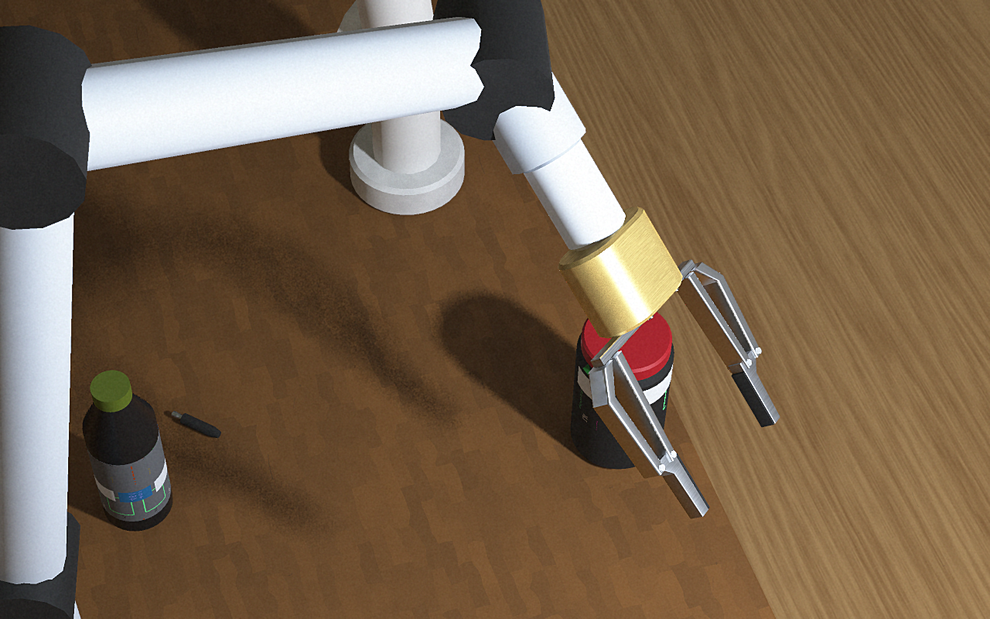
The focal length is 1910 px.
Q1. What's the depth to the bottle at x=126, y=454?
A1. I'd estimate 4.8 ft.

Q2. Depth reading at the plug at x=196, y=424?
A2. The camera is 5.3 ft from the plug at x=196, y=424.

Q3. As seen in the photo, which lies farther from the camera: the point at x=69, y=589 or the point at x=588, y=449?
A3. I think the point at x=588, y=449.

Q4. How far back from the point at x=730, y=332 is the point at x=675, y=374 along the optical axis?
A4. Around 3.8 ft deeper.

